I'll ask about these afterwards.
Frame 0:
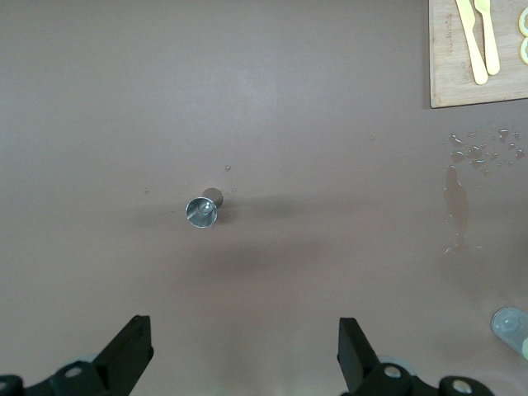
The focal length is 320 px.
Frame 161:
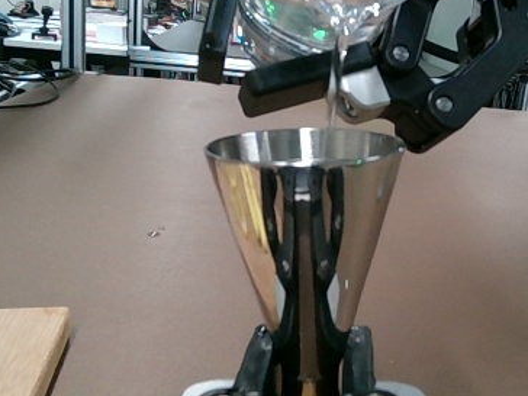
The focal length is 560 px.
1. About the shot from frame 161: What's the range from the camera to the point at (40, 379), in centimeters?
Depth: 31.1 cm.
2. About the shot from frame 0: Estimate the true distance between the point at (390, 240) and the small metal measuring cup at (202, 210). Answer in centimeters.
It comes to 37.6 cm.
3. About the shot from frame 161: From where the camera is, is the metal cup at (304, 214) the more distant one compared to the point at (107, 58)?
no
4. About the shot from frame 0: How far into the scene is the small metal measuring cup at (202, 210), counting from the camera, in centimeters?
Its depth is about 51.1 cm.
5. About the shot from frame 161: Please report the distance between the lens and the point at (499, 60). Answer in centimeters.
Maybe 19.5 cm.
